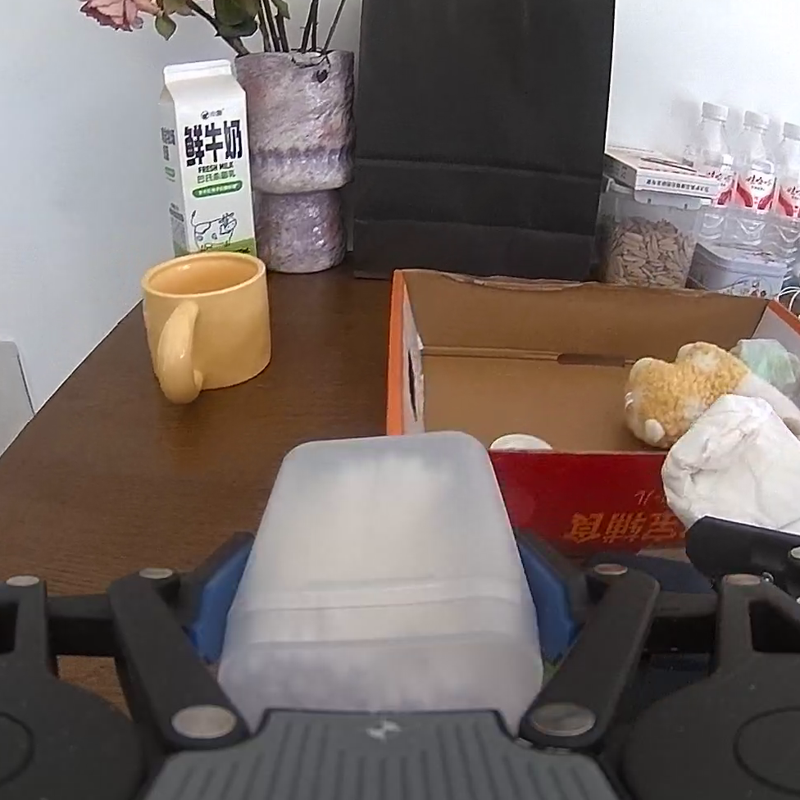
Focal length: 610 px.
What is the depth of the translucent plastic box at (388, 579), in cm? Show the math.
Real span ≈ 5.2 cm
Edge pixels: (243, 576), (527, 582)
Span in pixels = √((527 − 243)² + (582 − 576)²) = 284 px
Distance from the camera = focal length × real span / span in pixels = 610 × 5.2 / 284 = 11.2 cm
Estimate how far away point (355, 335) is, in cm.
52.6
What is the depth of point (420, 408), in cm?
39.8
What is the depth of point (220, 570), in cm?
11.0
